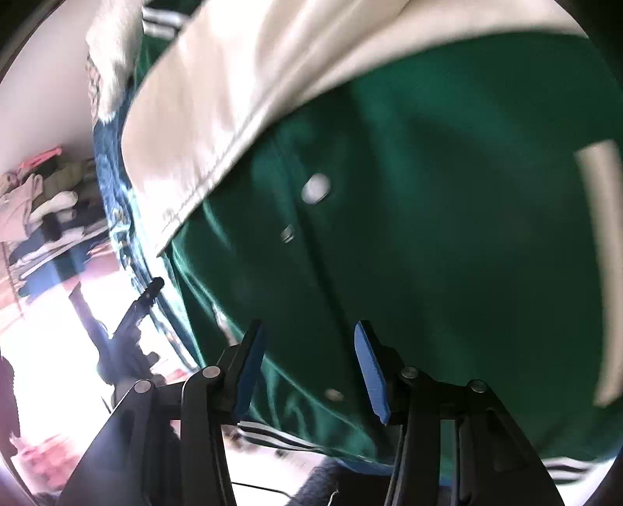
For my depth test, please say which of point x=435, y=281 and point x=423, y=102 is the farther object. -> In this photo, of point x=435, y=281 and point x=423, y=102, the more distant one is point x=435, y=281.
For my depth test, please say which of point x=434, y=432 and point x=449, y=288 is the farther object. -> In this photo, of point x=434, y=432 and point x=449, y=288, the more distant one is point x=449, y=288.
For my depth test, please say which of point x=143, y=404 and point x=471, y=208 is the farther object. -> In this photo, of point x=143, y=404 and point x=471, y=208, the more distant one is point x=471, y=208.
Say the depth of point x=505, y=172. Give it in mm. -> From the viewpoint of this photo, point x=505, y=172 is 66 mm away.
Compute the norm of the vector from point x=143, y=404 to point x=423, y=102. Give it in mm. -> The segment joining point x=143, y=404 and point x=423, y=102 has a length of 149 mm.
